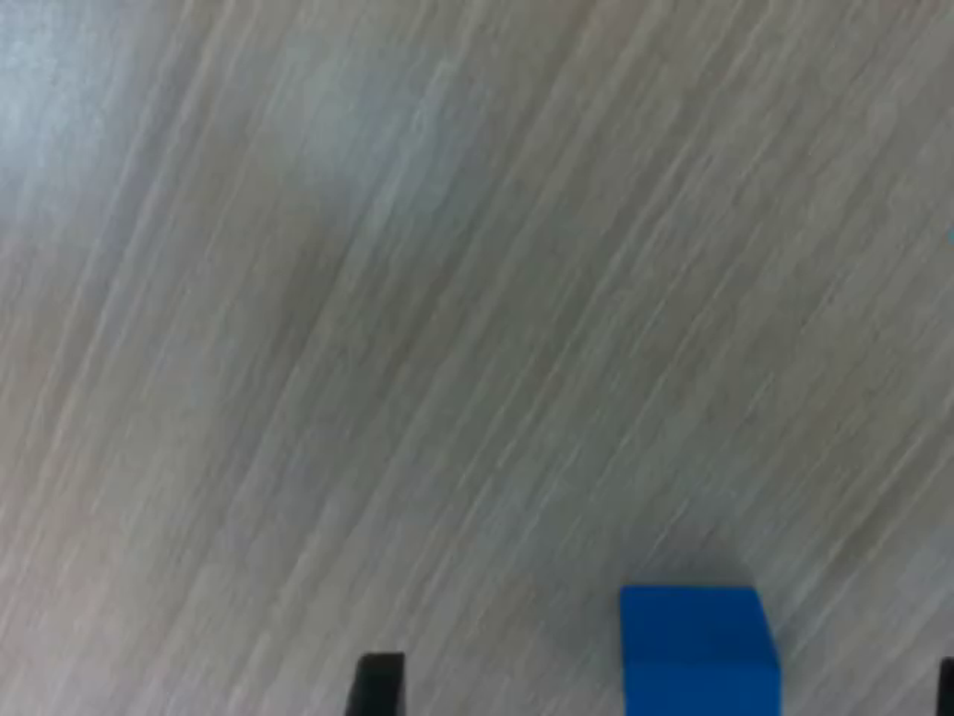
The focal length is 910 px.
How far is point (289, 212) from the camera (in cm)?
16.2
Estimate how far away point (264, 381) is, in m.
0.17
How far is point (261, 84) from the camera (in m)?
0.16
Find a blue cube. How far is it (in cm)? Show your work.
Position in the image: (701, 655)
Endpoints: (623, 651), (775, 651)
Apparent size = 775 - 623 = 152 px
Real size: about 2.5 cm
Depth = focal length * real size / apparent size = 910 * 2.5 / 152 = 15.0 cm
